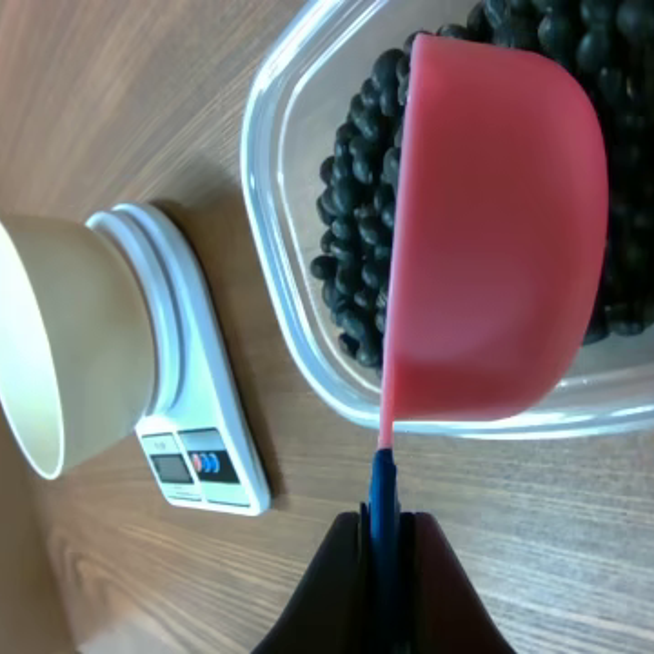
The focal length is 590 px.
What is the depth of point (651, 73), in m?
0.124
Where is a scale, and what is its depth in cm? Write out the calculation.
Pixel: (198, 447)
Endpoints: (123, 203), (217, 509)
Apparent span = √((217 − 123)² + (509 − 203)²) = 320 px
True span ≈ 21.3 cm
Distance = focal length × true span ÷ apparent span = 590 × 21.3 ÷ 320 = 39.3 cm
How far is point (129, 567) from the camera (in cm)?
65.5
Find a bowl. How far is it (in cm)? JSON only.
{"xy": [651, 380], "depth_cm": 11.3}
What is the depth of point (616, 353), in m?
0.152
